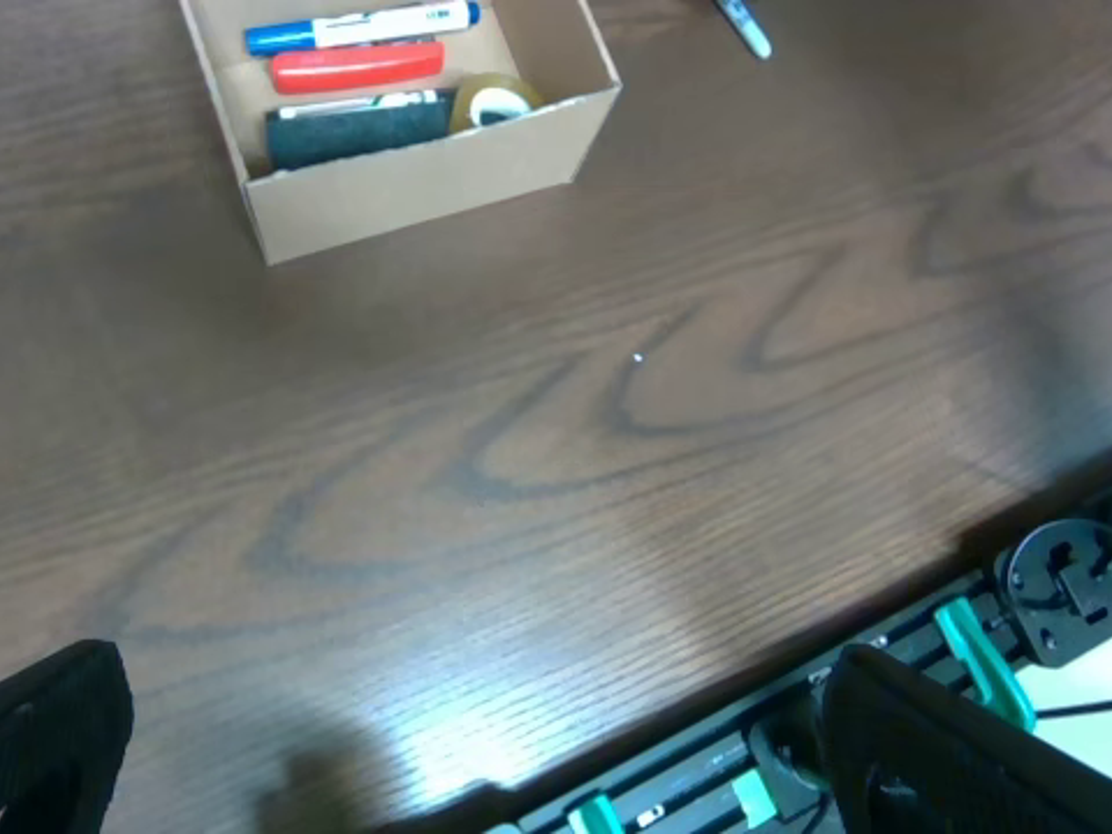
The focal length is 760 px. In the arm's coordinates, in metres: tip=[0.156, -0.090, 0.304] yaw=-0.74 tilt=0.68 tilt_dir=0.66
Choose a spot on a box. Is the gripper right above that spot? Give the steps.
Box: pixel (341, 200)
Where the gripper would land: (383, 606)
Error right in the picture ≈ -0.031 m
Error up in the picture ≈ 0.200 m
Picture right, in the arm's axes = (cos(yaw), sin(yaw)) = (cos(-0.74), sin(-0.74)) = (0.738, -0.674)
Picture up, in the arm's axes = (-sin(yaw), cos(yaw)) = (0.674, 0.738)
Move = error right · picture right + error up · picture up = -0.031 · (0.738, -0.674) + 0.200 · (0.674, 0.738) = (0.112, 0.168) m
Goal = tip + move = (0.156, -0.090) + (0.112, 0.168) = (0.268, 0.078) m
Length of the move = √(0.112² + 0.168²) = 0.202 m
Lined up (within 0.02 m)? 0.202 ≥ 0.02, so no
